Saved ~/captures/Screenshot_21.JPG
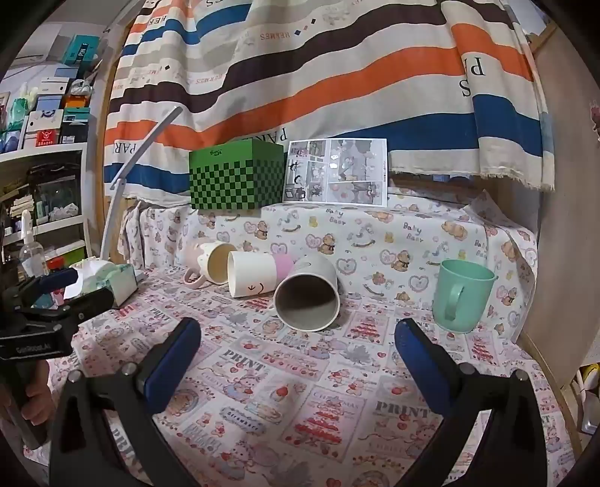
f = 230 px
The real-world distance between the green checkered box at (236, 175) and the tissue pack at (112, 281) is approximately 295mm.
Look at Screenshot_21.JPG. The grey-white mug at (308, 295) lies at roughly 372mm from the camera.
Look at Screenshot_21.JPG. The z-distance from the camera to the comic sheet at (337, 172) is 461mm.
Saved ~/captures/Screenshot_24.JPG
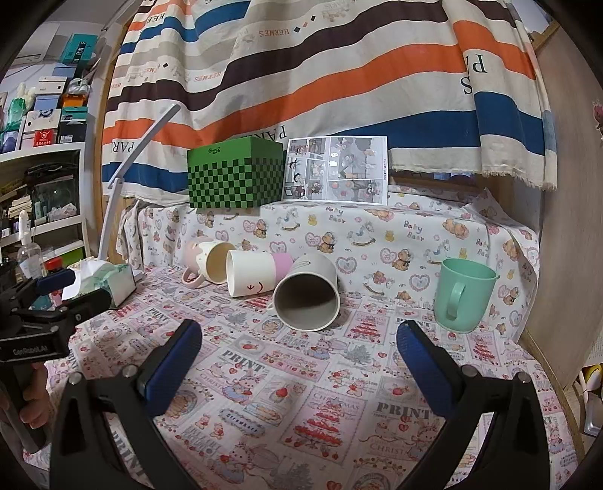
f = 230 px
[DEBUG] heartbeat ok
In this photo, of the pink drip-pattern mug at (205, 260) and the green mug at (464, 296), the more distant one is the pink drip-pattern mug.
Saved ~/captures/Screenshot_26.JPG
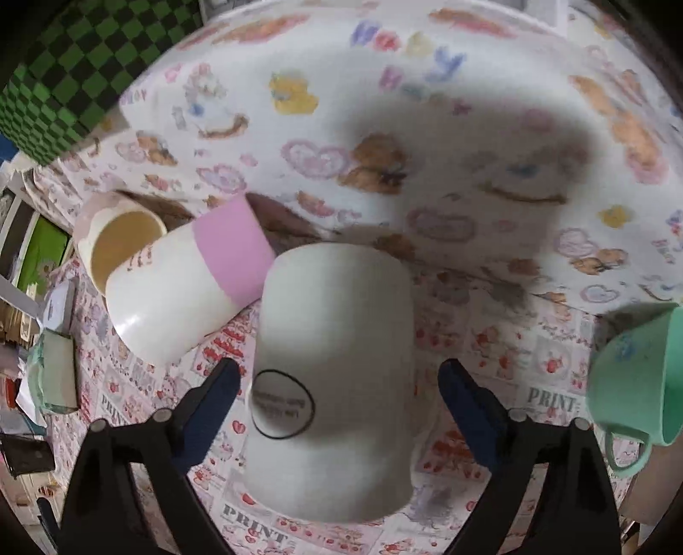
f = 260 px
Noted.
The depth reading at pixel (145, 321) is 115mm.
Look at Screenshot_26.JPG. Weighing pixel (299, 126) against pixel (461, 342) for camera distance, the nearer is pixel (299, 126).
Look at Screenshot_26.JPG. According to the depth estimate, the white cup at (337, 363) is 86mm from the camera.
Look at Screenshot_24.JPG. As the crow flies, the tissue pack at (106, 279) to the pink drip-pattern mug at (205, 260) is 190mm.
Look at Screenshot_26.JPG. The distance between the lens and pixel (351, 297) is 96mm.
